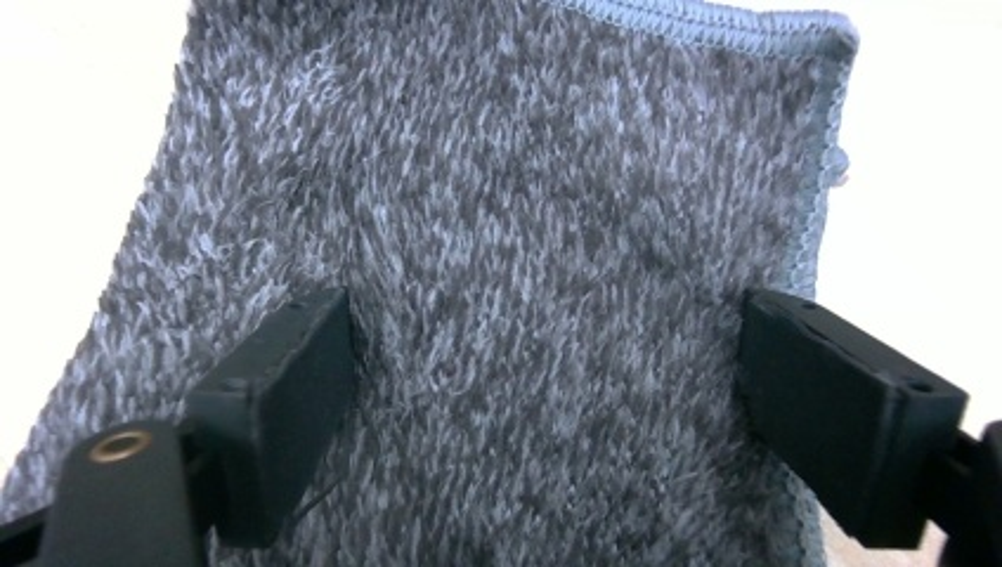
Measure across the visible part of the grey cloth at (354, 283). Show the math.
Physical span ≈ 12.9 cm
Edge pixels: (107, 283), (809, 283)
Span in pixels = 809 - 107 = 702 px
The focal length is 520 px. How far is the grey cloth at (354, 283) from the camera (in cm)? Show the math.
Distance from the camera = focal length · physical span / span in pixels = 520 · 12.9 / 702 = 9.6 cm
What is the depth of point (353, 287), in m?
0.094
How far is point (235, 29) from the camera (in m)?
0.102
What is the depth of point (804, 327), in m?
0.077
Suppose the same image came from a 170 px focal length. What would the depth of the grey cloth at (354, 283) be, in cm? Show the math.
Distance from the camera = focal length · physical span / span in pixels = 170 · 12.9 / 702 = 3.1 cm
